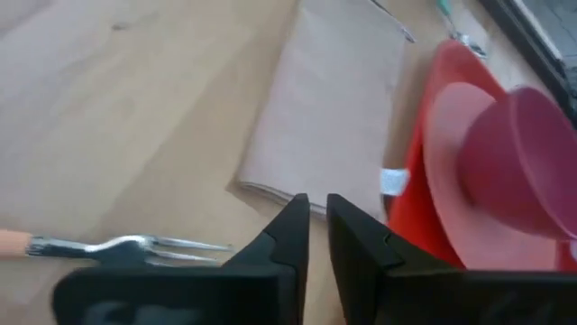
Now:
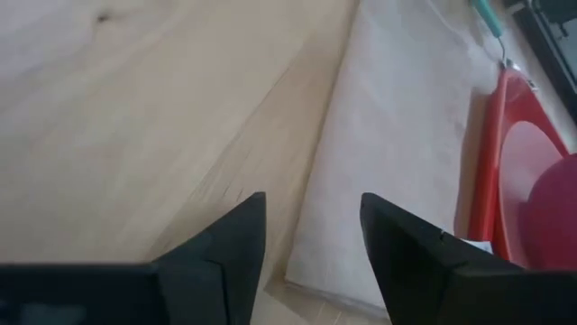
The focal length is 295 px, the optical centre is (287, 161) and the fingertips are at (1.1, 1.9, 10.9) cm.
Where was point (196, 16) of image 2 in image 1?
[176, 21]
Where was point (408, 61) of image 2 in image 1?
[344, 42]
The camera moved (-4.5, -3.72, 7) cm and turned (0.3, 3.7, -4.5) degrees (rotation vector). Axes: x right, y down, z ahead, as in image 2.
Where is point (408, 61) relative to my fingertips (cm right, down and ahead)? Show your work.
Same point in image 1: (344, 42)
Lens distortion: small
Without the rotation = (344, 42) rotated by (-0.3, -3.7, 4.5) degrees = (333, 49)
Parallax in x = 333 - 408 = -75 px
Pixels from centre = 333 - 287 = 46 px
Depth = (focal length * move right - pixels from centre * move ahead) / parallax = (295 * (-4.5) - 46 * 7) / (-75) = (-1327.5 - 322) / (-75) = -1649.5 / (-75) = 22.0 cm
Right of the camera ~ 9.2 cm
Down from the camera ~ -7.5 cm
Offset = (right, down, depth) - fingertips = (9.2, -7.5, 22.0) - (1.1, 1.9, 10.9) = (8.1, -9.4, 11.1) cm
Would closing now pinch that exact spot? no
